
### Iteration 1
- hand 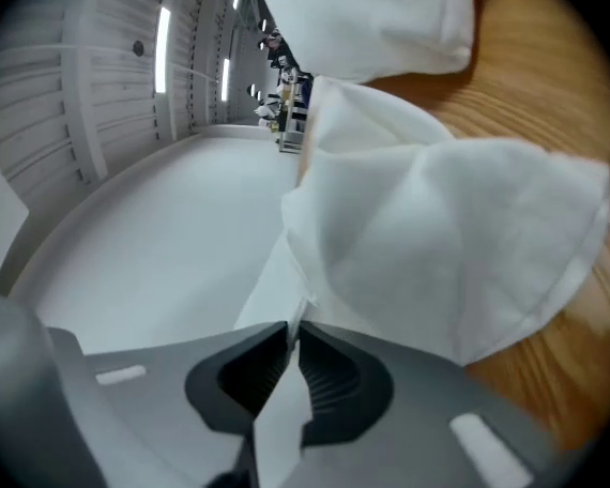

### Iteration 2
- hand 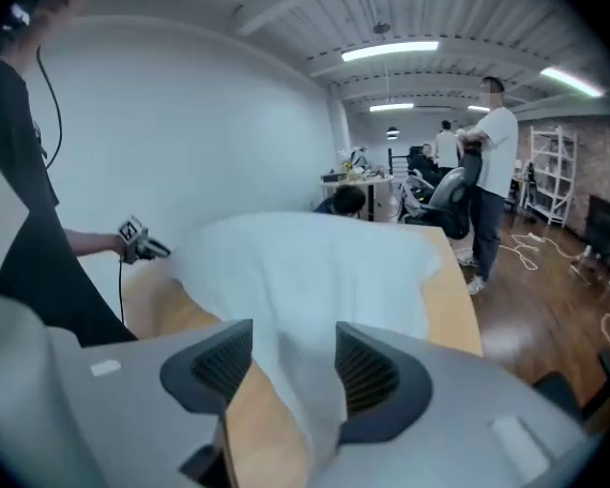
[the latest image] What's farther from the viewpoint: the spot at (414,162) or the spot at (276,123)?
the spot at (414,162)
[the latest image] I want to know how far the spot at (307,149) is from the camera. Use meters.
about 2.68 m

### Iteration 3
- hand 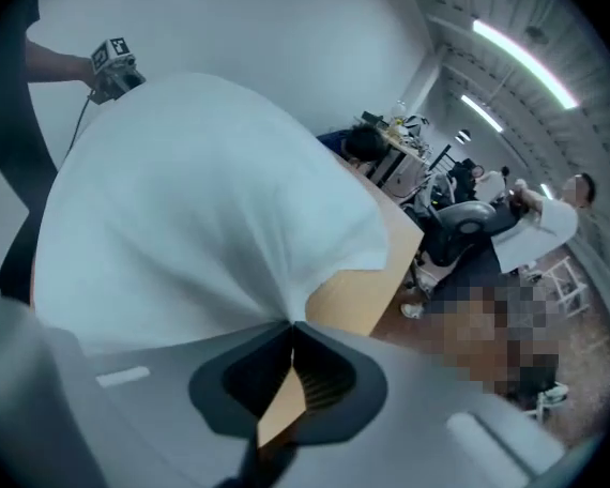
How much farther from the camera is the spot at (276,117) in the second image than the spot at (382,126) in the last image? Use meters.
0.45 m
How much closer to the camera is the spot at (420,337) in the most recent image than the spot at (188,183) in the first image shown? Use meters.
0.32 m
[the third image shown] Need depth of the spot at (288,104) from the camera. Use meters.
about 1.39 m
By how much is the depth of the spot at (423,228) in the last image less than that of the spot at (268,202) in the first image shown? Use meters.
0.27 m
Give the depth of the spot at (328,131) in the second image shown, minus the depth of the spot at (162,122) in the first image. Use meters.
1.58 m
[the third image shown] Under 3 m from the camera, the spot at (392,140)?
yep
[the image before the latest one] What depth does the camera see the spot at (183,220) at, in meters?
about 1.10 m
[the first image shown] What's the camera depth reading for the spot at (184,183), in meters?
about 1.40 m
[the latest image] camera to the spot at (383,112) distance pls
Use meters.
about 2.59 m
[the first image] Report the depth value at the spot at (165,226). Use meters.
about 0.94 m
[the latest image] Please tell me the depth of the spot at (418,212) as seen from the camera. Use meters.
about 1.17 m
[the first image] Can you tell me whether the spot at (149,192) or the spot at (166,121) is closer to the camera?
the spot at (149,192)
